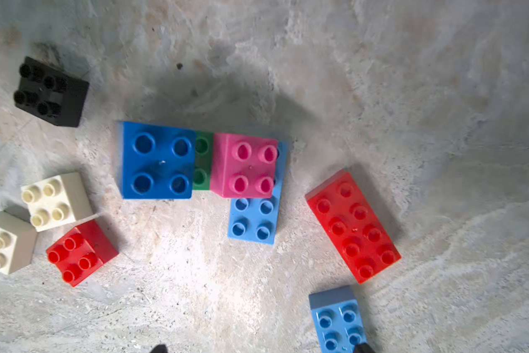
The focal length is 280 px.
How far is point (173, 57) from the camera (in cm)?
18.6
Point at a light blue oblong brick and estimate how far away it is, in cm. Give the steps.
Position in the image: (335, 334)
Endpoints: (320, 346), (365, 334)
Apparent size = √((365 - 320)² + (346 - 334)²) = 47 px
Physical size ≈ 3.1 cm
Depth = focal length · physical size / apparent size = 280 · 3.1 / 47 = 18.5 cm
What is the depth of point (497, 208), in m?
0.188
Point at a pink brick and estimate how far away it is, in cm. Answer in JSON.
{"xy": [245, 164], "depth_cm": 15.5}
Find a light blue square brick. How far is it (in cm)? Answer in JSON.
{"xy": [253, 221], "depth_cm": 18.1}
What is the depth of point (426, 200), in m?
0.190
